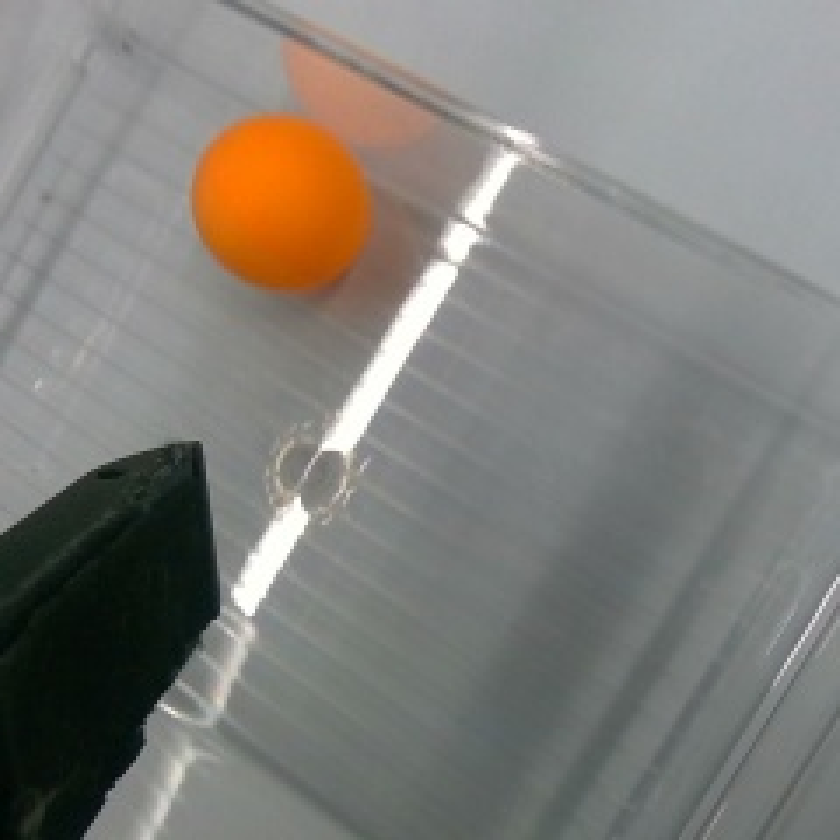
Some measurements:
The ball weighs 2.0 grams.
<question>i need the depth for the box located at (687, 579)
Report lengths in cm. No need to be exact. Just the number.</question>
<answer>19</answer>
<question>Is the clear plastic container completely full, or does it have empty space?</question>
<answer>The clear container has plenty of empty space.</answer>
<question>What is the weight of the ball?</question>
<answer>The ball weighs 2.0 grams.</answer>
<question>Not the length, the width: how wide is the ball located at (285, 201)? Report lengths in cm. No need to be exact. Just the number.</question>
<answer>4</answer>
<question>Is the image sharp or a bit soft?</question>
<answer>A bit soft and blurry</answer>
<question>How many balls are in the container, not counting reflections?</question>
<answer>There is one ball in the container.</answer>
